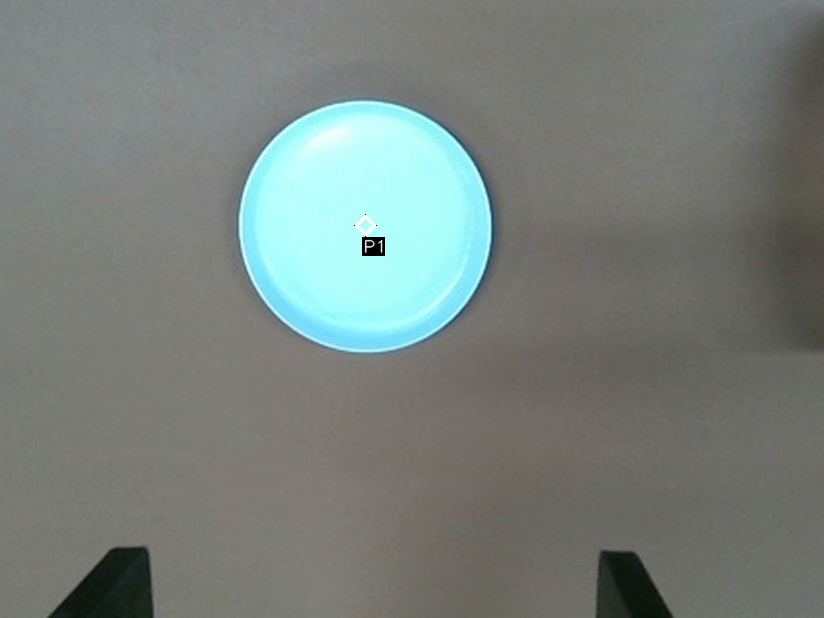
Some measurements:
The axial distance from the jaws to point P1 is 0.42 m.
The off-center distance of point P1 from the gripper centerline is 0.03 m to the left.
